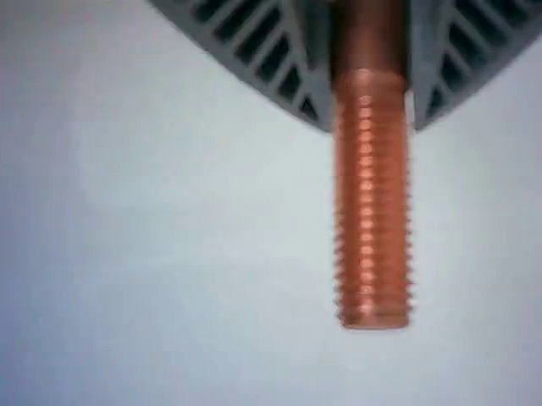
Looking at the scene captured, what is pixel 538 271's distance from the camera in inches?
9.42

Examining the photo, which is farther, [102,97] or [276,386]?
[276,386]

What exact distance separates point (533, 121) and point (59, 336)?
271 millimetres

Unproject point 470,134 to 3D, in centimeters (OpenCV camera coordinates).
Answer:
(10.1, -3.1, 18.7)

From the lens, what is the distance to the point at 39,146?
16.6 centimetres

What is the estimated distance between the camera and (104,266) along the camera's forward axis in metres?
0.197

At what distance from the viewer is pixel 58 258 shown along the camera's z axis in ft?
0.629

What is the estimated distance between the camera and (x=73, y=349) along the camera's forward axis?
220 mm

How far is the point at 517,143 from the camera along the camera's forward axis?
0.193 meters

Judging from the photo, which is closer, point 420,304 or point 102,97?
point 102,97

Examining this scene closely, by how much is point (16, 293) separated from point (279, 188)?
0.145 m

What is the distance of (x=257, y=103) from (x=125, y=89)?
0.055 meters

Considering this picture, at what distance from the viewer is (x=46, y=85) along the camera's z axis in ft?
0.511

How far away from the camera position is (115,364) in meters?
0.230

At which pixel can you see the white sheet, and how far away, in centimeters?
(127, 254), 19.6 centimeters

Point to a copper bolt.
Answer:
(372, 211)

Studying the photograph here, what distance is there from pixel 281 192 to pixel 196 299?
3.11 inches

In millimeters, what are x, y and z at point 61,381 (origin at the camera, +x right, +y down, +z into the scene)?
(-120, 109, 231)
